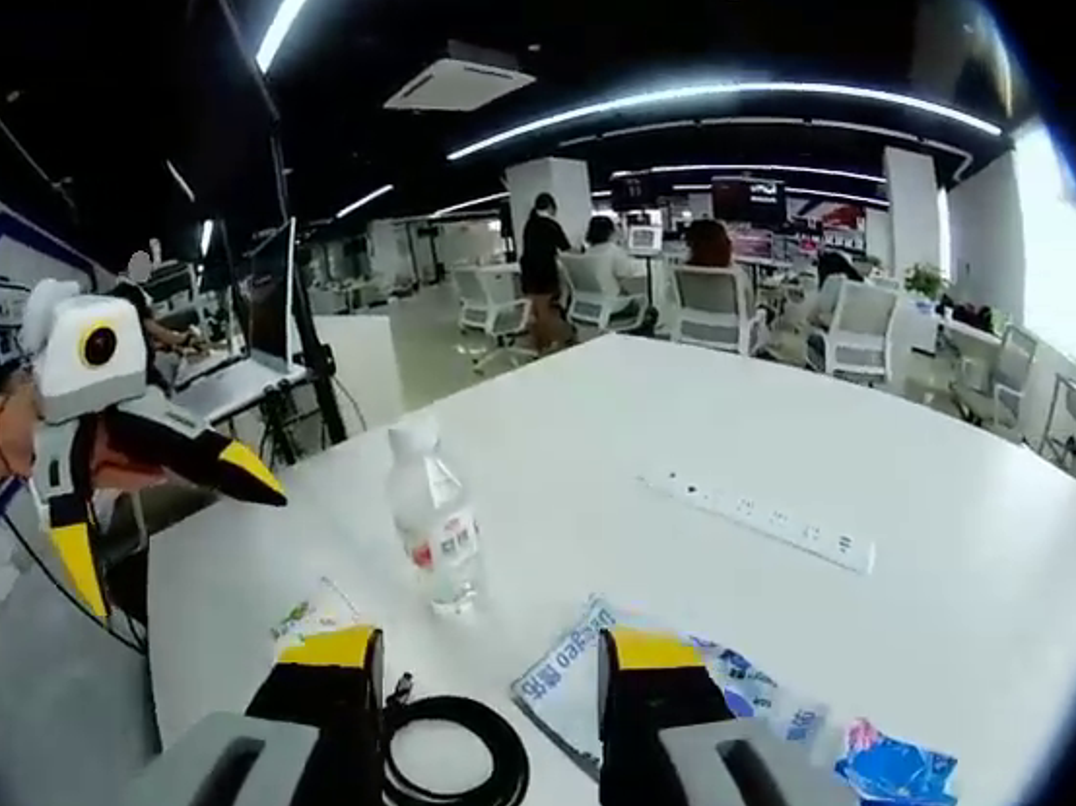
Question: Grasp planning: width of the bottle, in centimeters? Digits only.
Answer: 5.4

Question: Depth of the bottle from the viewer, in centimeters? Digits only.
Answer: 27.2

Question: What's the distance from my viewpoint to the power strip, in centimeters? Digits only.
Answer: 30.1

